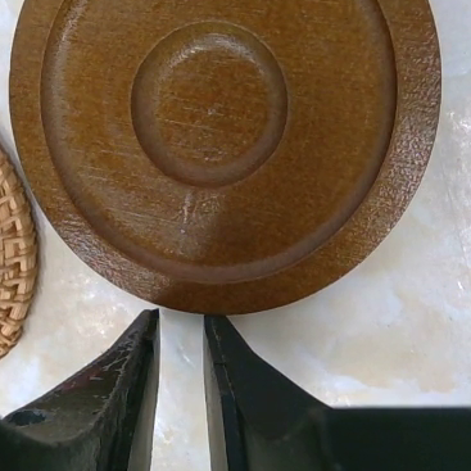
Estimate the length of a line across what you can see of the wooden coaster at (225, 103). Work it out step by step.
Actual size ≈ 10.8 cm
Edge pixels: (13, 126), (435, 126)
Apparent size = 435 − 13 = 422 px
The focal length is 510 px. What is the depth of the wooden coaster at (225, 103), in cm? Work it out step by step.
Depth = focal length × actual size ÷ apparent size = 510 × 10.8 ÷ 422 = 13.1 cm
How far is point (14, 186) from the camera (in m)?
0.154
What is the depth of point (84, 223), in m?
0.142
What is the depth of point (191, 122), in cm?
12.9
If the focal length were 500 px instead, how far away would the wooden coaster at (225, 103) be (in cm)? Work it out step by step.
Depth = focal length × actual size ÷ apparent size = 500 × 10.8 ÷ 422 = 12.8 cm
